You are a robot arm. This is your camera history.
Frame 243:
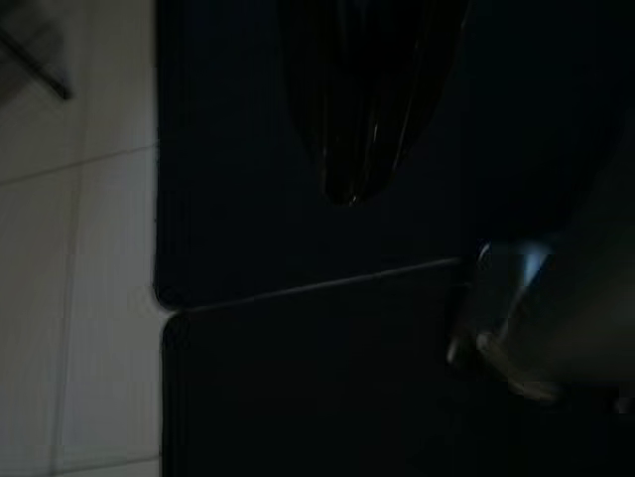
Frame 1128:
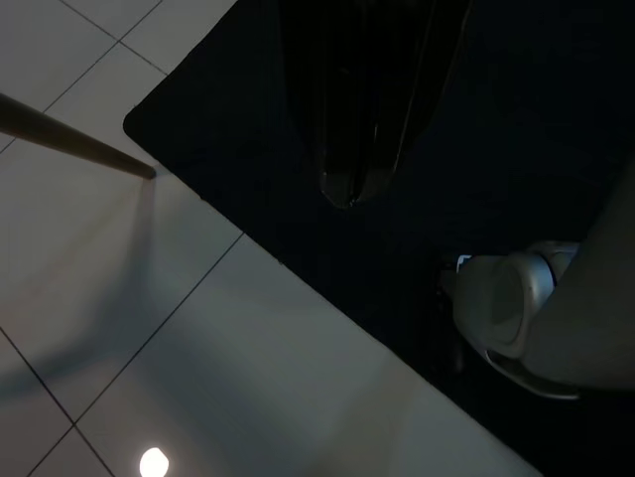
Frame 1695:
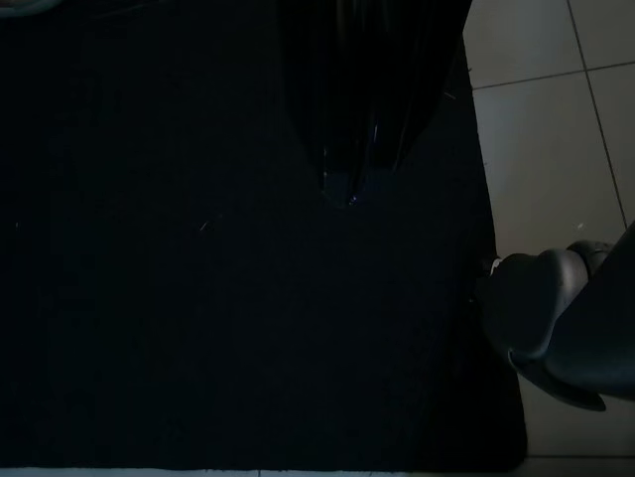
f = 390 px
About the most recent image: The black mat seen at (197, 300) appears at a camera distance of 570 mm.
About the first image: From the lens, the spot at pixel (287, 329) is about 645 mm away.
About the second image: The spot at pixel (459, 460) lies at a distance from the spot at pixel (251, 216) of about 508 mm.
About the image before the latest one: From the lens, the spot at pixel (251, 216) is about 722 mm away.
